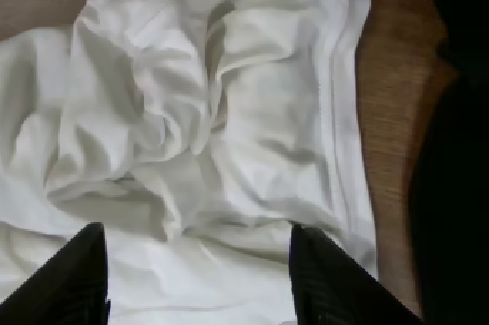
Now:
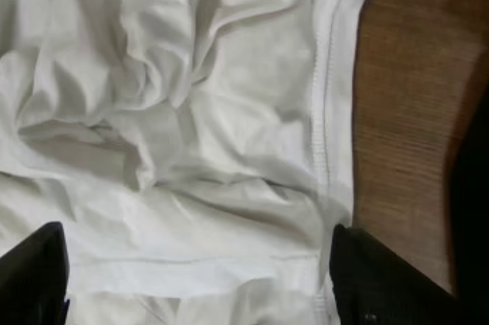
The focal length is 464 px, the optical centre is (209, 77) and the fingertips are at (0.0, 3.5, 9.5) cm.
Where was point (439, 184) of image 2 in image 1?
[400, 204]
